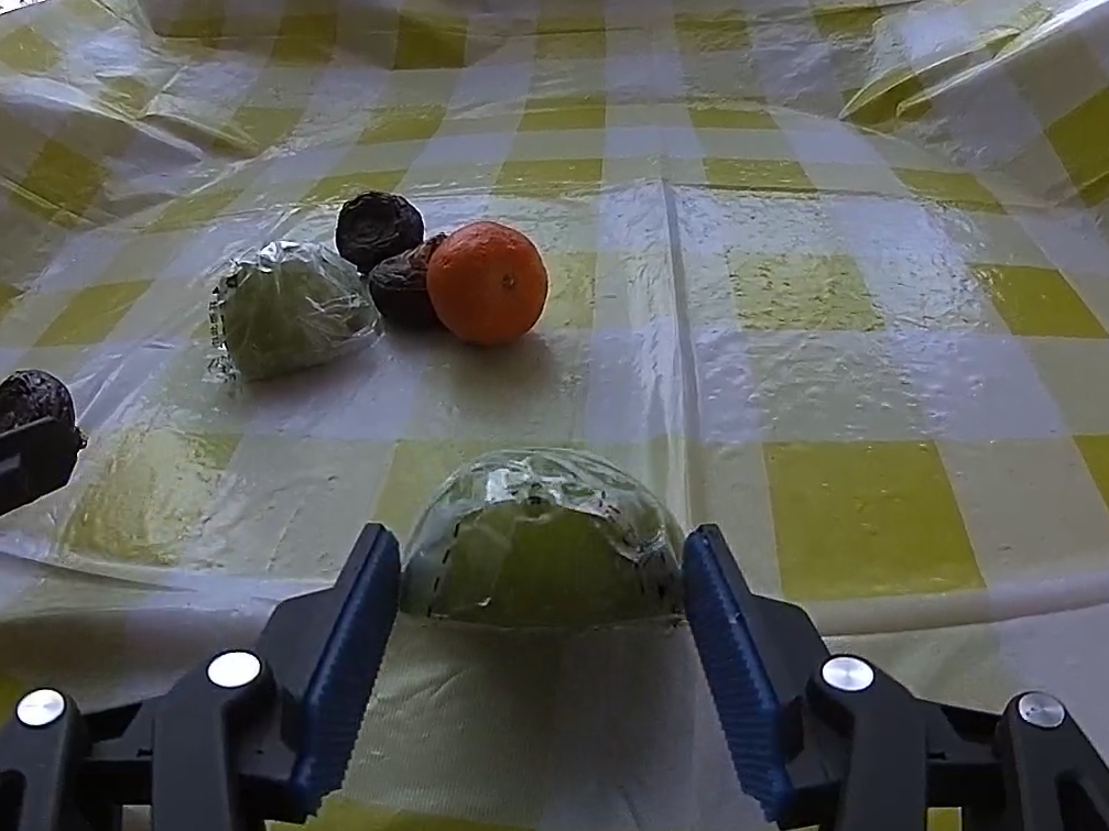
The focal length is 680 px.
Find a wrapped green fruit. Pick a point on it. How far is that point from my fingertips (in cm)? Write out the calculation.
Where the fingertips would meet: pixel (546, 561), depth ≈ 12.9 cm
Wrapped green fruit: pixel (542, 554), depth ≈ 10.7 cm
Ahead = object depth − fingertip depth = 10.7 − 12.9 = -2.2 cm
Right of the fingertips ≈ -0.1 cm
Down from the fingertips ≈ -0.7 cm
Distance = √(ahead² + right² + down²) = √((-2.2)² + (-0.1)² + (-0.7)²) = 2.3 cm
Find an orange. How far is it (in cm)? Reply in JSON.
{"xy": [487, 281], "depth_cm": 22.0}
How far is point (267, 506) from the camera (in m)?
0.190
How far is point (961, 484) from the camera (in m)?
0.171
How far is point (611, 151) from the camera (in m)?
0.381
